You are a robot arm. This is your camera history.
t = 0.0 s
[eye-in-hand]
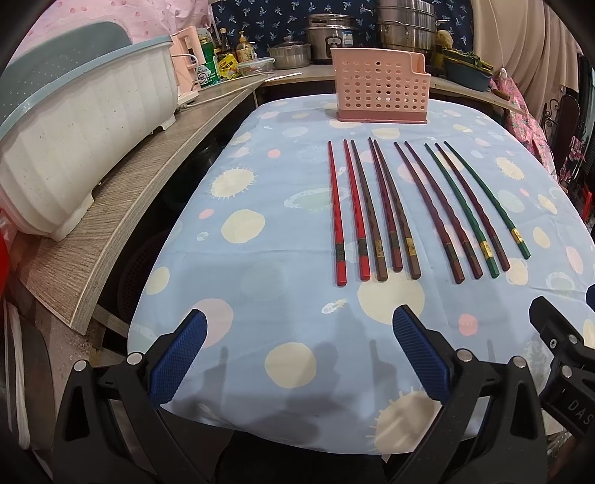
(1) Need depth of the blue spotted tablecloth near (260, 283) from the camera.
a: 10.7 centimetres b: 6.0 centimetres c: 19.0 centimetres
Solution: c
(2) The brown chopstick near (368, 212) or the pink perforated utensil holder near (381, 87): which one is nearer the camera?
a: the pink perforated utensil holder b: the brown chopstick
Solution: b
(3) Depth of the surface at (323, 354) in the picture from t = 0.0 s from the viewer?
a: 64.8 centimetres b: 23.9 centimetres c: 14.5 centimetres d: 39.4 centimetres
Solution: c
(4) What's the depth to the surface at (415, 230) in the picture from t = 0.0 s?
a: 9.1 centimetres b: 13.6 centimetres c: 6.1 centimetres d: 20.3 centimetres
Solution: d
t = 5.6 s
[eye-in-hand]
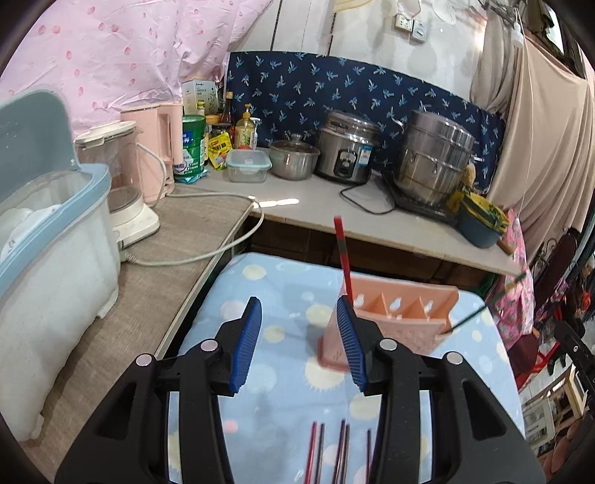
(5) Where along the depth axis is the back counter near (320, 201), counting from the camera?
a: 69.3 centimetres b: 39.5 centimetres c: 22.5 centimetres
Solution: a
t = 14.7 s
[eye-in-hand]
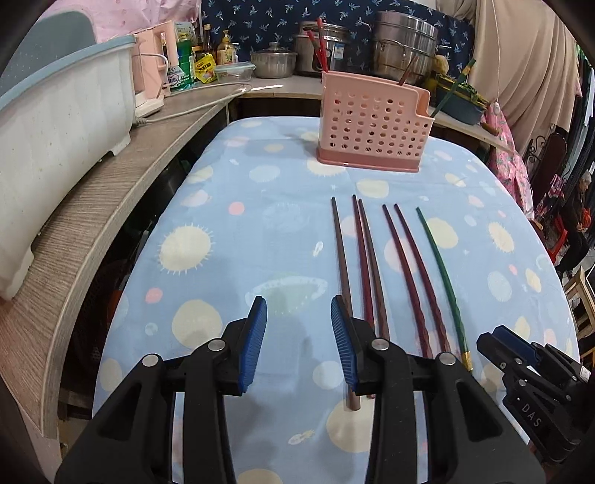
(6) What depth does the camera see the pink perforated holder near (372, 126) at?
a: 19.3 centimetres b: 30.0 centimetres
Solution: b
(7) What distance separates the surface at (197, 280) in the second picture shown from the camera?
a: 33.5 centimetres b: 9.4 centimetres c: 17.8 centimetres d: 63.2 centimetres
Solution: a
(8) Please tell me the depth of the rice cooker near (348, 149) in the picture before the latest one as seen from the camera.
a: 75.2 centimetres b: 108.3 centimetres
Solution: a
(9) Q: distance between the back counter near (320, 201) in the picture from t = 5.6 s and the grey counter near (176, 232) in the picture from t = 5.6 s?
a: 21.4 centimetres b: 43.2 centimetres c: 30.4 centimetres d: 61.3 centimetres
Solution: b
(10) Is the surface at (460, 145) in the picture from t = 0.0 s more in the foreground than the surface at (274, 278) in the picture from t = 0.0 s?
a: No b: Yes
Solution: a
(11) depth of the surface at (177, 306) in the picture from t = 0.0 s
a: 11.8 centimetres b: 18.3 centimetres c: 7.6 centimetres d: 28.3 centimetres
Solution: b
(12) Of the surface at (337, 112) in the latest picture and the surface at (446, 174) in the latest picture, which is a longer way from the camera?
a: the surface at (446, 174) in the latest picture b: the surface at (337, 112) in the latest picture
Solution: a
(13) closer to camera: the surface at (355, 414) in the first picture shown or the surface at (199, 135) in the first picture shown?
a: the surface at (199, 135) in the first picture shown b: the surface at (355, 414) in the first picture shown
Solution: b
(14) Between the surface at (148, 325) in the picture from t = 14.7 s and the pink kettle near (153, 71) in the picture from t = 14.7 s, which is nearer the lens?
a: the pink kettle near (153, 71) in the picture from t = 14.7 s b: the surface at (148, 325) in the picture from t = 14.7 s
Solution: b
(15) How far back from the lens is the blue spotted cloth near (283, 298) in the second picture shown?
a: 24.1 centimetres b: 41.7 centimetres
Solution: b
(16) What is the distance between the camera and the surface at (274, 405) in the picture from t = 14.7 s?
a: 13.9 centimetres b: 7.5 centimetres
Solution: a
